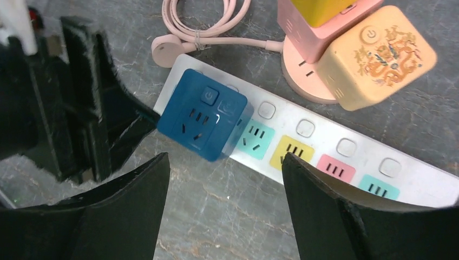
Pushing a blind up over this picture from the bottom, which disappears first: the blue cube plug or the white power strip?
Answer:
The white power strip
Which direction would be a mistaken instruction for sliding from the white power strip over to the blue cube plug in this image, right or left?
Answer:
Right
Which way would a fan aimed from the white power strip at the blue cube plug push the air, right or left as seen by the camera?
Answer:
Left
